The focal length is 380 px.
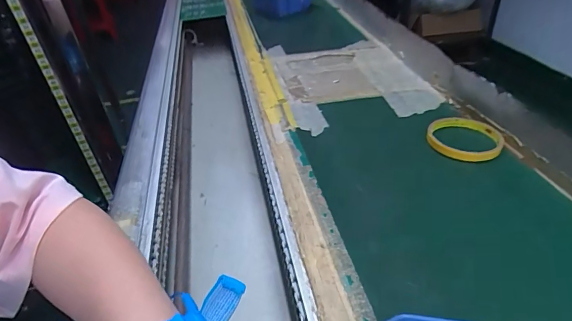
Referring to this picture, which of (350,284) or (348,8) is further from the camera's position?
(348,8)

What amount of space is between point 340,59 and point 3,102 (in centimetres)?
75.5

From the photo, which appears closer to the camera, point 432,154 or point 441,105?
point 432,154

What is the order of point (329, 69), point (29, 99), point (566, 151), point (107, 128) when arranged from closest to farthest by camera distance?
point (566, 151), point (329, 69), point (107, 128), point (29, 99)

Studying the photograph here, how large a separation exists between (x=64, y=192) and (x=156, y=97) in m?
0.346

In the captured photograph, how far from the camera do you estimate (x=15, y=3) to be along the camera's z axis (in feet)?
1.998

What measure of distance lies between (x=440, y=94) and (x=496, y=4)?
1.771 meters

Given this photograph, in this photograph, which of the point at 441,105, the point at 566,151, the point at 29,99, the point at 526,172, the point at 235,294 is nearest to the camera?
the point at 235,294

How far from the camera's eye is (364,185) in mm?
431

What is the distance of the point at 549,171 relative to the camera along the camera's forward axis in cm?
39.3

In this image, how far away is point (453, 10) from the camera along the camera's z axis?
7.601 ft

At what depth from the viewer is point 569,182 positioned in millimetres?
366

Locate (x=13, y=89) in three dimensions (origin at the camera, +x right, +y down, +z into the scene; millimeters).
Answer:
(-613, -160, 850)

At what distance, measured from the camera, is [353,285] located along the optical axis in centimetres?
29.9

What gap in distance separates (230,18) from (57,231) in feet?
3.120

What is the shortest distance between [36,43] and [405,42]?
644mm

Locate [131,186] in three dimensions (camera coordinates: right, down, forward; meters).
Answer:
(-0.175, 0.030, 0.426)

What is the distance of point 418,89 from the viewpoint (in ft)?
1.935

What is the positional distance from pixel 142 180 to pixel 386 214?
0.284 meters

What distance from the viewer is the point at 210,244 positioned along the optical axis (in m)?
0.514

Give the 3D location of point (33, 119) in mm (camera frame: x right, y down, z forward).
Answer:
(-585, -95, 876)

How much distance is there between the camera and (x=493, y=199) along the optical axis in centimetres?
39.9

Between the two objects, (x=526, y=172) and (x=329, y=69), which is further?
(x=329, y=69)
